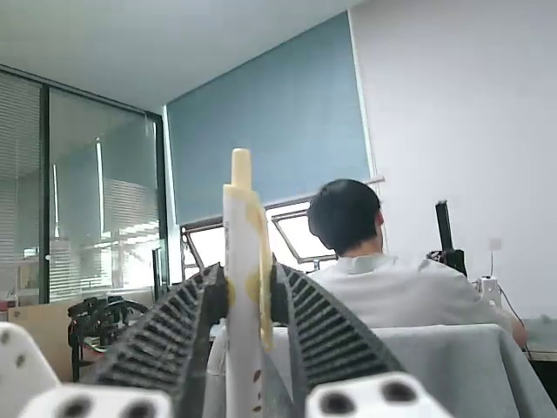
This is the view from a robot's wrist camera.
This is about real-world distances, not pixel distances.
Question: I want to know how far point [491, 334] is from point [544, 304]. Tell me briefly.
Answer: About 1.31 meters apart.

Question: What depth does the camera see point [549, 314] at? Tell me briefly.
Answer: Estimated at 1.56 meters.

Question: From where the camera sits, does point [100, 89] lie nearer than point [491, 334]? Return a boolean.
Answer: false

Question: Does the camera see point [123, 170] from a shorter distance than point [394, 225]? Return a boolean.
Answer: false

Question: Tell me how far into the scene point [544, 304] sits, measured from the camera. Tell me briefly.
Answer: It's about 1.57 meters away.

